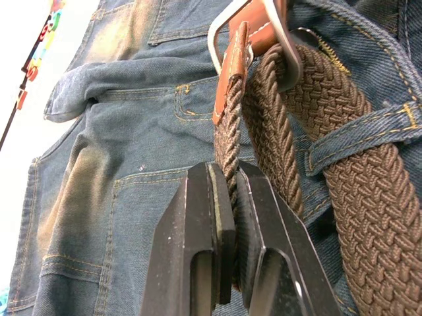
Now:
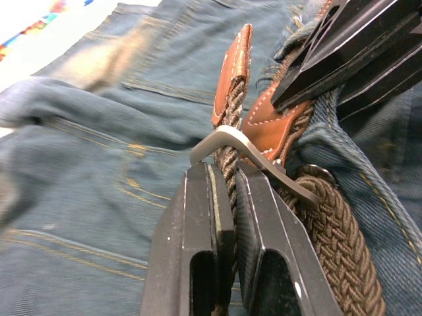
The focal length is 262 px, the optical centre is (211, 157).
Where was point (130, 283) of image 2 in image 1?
hidden
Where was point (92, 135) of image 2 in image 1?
[142, 93]
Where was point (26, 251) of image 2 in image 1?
[133, 188]
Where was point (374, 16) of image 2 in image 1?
out of view
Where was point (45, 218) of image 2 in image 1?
[135, 164]
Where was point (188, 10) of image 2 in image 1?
out of view
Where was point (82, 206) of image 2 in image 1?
[159, 145]
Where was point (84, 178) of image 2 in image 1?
[150, 126]
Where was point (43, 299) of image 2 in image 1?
[160, 211]
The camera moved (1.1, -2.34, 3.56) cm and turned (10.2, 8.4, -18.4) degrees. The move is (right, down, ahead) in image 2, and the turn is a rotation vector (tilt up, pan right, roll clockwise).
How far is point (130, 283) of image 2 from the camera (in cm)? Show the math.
Same point in image 1: hidden, so can't triangulate
Depth ~ 13.1 cm
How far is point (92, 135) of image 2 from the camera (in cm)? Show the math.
Same point in image 1: (142, 93)
Lens distortion: small
Corrected for the turn = (142, 93) rotated by (-10.2, -8.4, 18.4) degrees = (120, 114)
Disparity in x = 120 - 92 = 28 px
Pixels from centre = 120 - 211 = -91 px
Depth = (focal length * move right - pixels from centre * move ahead) / disparity = (262 * 1.1 - (-91) * 3.56) / 28 = (288.2 - (-323.96)) / 28 = 612.16 / 28 = 21.9 cm
